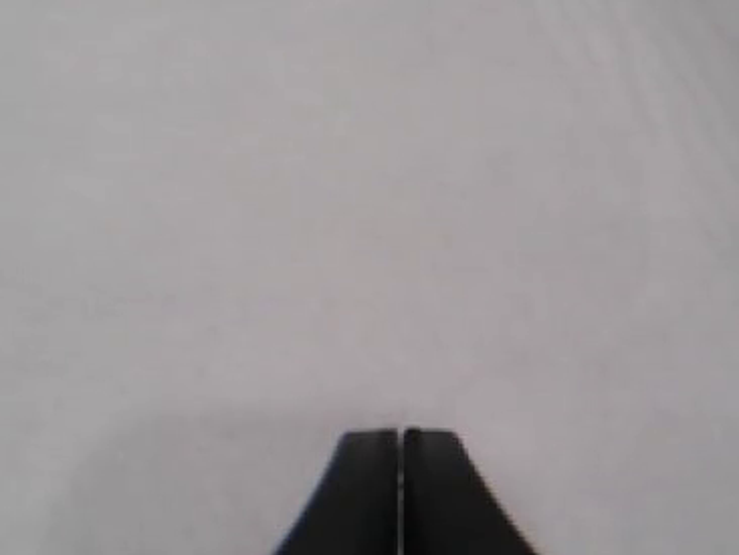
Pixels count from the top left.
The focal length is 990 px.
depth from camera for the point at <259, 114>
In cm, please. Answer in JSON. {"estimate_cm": 26.7}
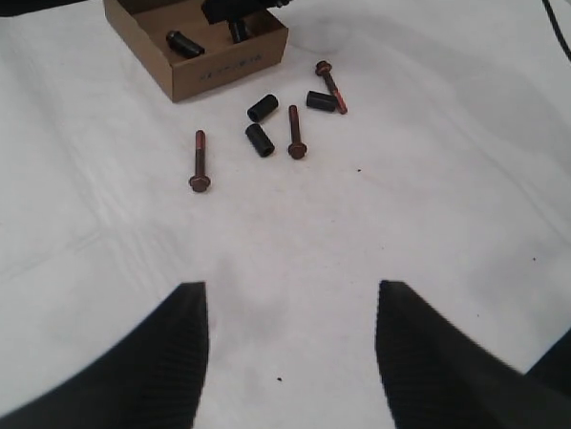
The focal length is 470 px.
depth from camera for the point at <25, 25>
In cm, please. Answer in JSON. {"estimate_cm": 53.1}
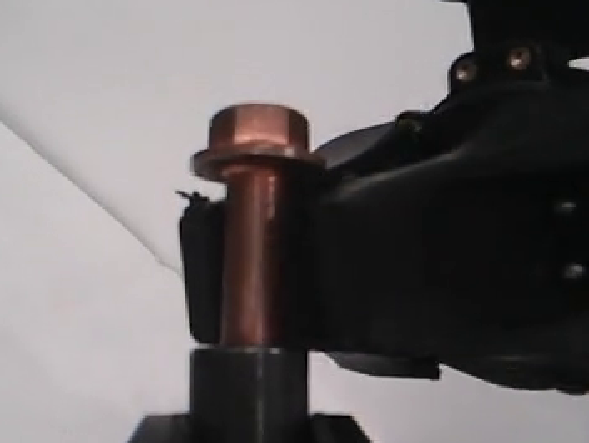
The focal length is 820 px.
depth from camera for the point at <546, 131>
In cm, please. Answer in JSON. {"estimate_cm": 14.1}
